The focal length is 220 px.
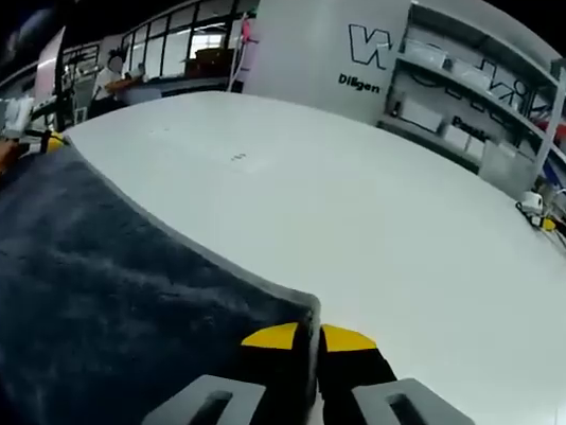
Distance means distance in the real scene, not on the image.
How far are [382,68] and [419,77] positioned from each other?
40.0 centimetres

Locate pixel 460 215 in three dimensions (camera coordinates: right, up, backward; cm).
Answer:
(27.3, -0.1, -26.8)

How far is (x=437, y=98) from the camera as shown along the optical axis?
1.655m

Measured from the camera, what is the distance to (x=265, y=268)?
0.149m

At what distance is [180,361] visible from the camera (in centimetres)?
9.0

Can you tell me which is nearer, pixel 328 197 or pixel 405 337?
pixel 405 337

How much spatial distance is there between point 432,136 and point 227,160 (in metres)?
1.931

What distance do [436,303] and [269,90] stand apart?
2.713 metres

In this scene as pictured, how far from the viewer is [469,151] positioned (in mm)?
1438

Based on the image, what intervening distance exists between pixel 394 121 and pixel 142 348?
2.063 metres

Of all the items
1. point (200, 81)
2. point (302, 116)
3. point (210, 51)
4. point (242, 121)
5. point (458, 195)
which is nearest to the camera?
point (458, 195)

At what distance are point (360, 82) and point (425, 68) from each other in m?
0.816

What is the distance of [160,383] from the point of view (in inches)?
3.04

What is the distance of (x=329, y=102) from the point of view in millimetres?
2252

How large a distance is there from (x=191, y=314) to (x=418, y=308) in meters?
0.154

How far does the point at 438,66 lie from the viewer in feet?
4.262

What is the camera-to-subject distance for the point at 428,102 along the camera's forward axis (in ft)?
5.649

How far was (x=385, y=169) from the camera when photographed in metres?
0.353

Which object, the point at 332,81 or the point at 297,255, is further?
the point at 332,81

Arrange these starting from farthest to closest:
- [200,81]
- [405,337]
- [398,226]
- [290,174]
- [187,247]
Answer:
[200,81], [290,174], [398,226], [187,247], [405,337]

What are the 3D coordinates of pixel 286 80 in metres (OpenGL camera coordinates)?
(0.013, 1.525, -2.255)

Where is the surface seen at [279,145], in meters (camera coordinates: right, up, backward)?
(-0.007, 0.110, -0.358)

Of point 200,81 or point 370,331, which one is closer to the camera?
point 370,331
